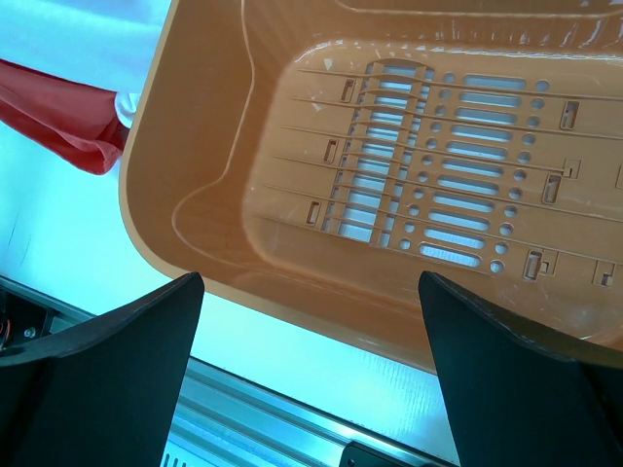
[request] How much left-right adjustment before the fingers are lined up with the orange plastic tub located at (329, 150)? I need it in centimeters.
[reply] 1.8 centimeters to the right.
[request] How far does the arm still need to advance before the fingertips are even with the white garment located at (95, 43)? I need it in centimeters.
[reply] Approximately 26.1 centimeters.
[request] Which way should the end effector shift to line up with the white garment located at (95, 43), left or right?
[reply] Left.
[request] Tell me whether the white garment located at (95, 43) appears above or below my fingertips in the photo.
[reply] Above.
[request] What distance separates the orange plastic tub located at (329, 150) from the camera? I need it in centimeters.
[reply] Approximately 37.6 centimeters.
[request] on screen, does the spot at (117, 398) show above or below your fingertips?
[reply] Below.
